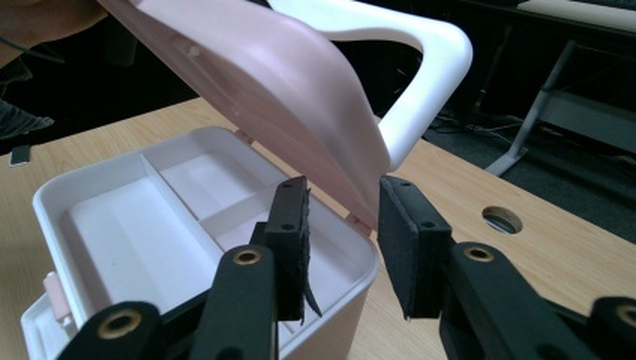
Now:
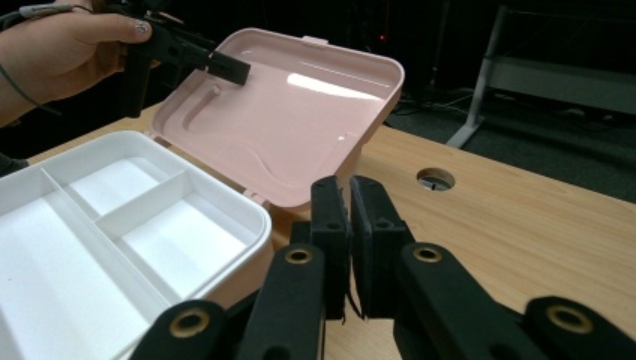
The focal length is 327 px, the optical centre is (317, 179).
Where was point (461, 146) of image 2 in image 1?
[500, 174]
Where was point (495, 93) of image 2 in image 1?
[543, 127]
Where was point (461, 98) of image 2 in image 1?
[506, 125]
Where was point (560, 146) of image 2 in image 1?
[605, 193]
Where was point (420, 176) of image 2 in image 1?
[484, 213]
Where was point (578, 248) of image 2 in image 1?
out of view
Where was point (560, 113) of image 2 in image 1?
[609, 158]
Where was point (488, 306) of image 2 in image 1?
on the gripper
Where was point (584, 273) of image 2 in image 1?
out of view
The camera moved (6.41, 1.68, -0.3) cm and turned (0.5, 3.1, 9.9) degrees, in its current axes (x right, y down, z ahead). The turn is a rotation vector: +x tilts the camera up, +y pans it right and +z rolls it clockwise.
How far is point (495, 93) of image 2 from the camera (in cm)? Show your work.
In image 1: (543, 127)
Lens distortion: small
Without the rotation = (543, 127) rotated by (-0.5, -3.1, -9.9) degrees = (506, 96)
Shift in x = 506 − 495 = 11 px
Pixels from centre = 506 − 317 = 189 px
Depth = (focal length × move right − pixels from centre × move ahead) ÷ shift = (327 × 6.41 − 189 × (-0.3)) ÷ 11 = (2096.07 − (-56.7)) ÷ 11 = 2152.77 ÷ 11 = 195.7 cm
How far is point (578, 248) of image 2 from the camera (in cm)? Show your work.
In image 1: out of view, so can't triangulate
Depth by eye ≈ 33.4 cm
